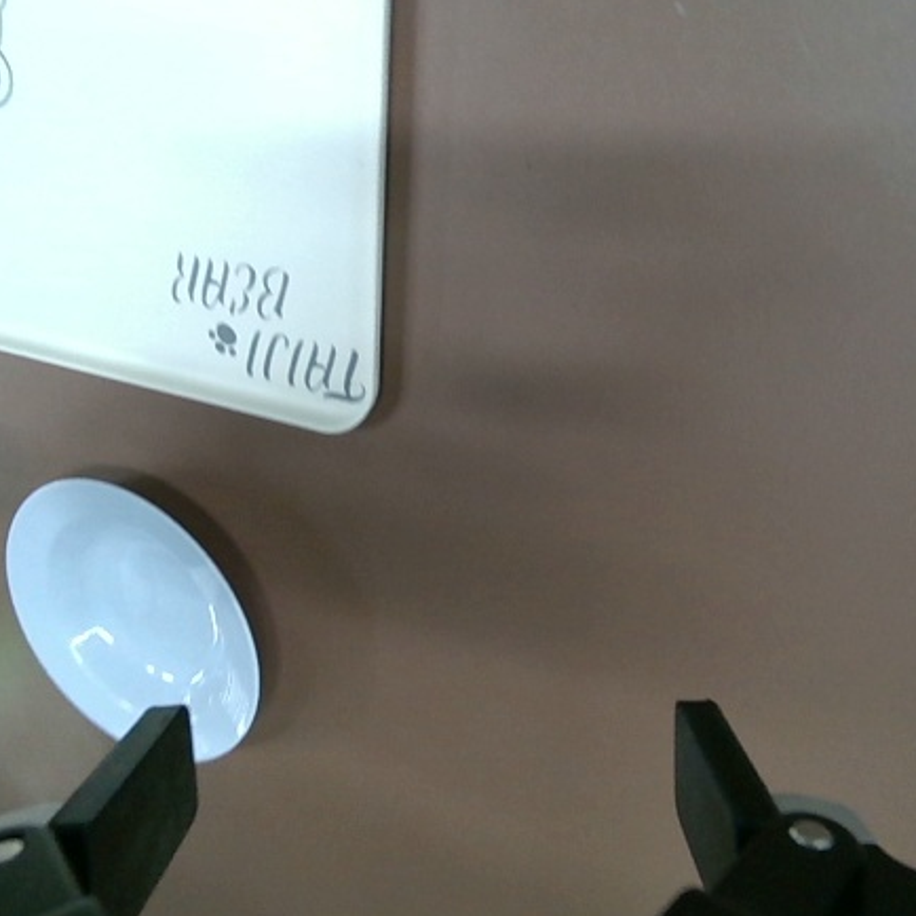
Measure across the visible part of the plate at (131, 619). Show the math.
True size ≈ 21.7 cm
Edge pixels: (36, 493), (229, 750)
Size in pixels = √((229 − 36)² + (750 − 493)²) = 321 px
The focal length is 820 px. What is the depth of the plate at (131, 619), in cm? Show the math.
Distance from the camera = focal length × true size / size in pixels = 820 × 21.7 / 321 = 55.4 cm
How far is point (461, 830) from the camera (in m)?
0.544
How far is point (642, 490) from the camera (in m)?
0.410
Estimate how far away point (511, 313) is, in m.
0.406
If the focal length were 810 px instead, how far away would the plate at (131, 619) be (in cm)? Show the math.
Distance from the camera = focal length × true size / size in pixels = 810 × 21.7 / 321 = 54.8 cm
